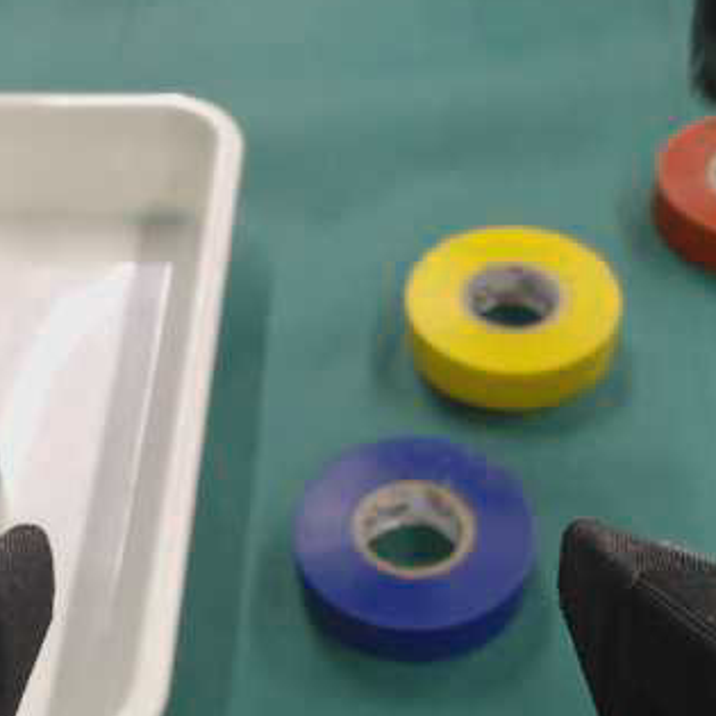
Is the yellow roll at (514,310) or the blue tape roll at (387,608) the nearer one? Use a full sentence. For the yellow roll at (514,310) versus the blue tape roll at (387,608), closer to the camera is the blue tape roll.
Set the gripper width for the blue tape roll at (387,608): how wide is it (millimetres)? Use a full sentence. The blue tape roll at (387,608) has a width of 73 mm.
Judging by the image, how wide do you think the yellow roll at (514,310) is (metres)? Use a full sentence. From the image, the width of the yellow roll at (514,310) is estimated at 0.071 m.
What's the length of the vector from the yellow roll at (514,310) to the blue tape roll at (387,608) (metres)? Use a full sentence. The segment joining the yellow roll at (514,310) and the blue tape roll at (387,608) has a length of 0.151 m.
